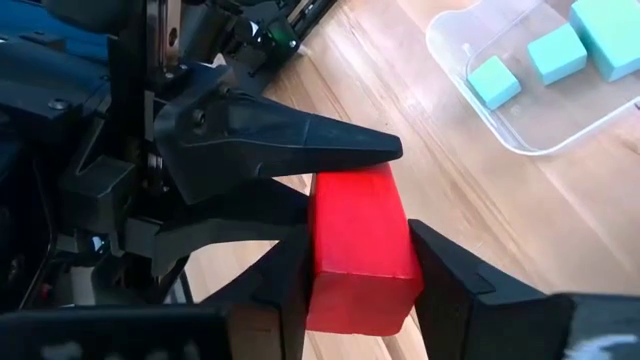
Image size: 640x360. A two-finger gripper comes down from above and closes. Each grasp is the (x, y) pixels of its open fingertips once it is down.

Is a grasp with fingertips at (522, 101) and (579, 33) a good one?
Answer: No

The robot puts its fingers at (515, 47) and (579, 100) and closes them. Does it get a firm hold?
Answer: Yes

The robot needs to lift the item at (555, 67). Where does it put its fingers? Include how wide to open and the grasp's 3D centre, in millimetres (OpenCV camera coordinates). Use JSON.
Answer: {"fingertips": [[527, 41], [574, 98]], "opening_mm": 62, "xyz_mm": [184, -92, 263]}

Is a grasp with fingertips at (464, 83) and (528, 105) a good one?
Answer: Yes

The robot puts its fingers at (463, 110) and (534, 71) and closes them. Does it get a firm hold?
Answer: No

